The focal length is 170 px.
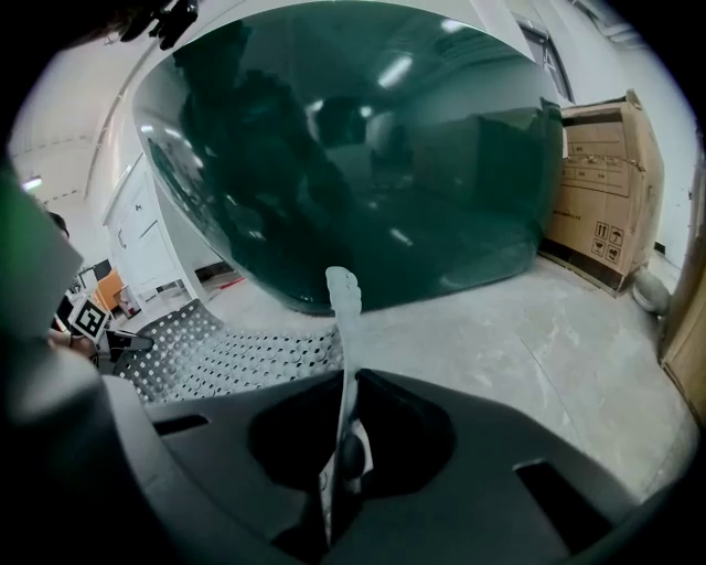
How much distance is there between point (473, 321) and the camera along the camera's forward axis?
27.6cm

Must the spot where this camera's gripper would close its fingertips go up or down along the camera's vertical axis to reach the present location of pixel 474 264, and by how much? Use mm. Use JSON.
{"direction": "up", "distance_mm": 102}

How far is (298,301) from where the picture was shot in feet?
1.217

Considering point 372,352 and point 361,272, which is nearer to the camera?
point 372,352

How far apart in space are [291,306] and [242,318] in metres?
0.196

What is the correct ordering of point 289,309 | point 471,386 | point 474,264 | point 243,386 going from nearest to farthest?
point 471,386 → point 243,386 → point 474,264 → point 289,309

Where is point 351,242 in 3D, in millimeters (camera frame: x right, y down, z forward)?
(-9, -74, 271)

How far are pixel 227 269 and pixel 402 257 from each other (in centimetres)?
129.2

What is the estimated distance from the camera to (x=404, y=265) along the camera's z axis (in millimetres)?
305

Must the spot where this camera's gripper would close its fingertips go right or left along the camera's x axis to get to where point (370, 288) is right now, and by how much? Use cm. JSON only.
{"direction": "right", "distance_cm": 3.4}

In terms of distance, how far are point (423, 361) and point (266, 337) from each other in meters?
0.318

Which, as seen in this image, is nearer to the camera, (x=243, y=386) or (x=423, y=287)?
(x=243, y=386)

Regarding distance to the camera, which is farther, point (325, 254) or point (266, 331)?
point (266, 331)

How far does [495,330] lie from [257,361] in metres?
0.444

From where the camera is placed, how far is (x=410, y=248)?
0.933 ft

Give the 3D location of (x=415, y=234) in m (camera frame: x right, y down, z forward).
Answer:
(0.099, -0.089, 0.268)

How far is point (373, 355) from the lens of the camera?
0.255 metres

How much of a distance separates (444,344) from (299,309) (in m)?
0.320

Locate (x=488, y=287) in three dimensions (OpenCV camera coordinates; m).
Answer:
(0.326, 0.002, 0.353)

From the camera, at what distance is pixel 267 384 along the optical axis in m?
0.229

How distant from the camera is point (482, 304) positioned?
310mm

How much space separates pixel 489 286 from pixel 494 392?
0.286m

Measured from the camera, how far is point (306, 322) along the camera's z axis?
0.370 metres

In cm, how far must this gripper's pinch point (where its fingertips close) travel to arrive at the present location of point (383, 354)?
16.5

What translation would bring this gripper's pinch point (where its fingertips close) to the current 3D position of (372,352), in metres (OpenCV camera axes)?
(0.032, 0.054, 0.155)

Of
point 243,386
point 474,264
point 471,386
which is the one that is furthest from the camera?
point 474,264

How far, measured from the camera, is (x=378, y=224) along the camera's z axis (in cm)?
25.4
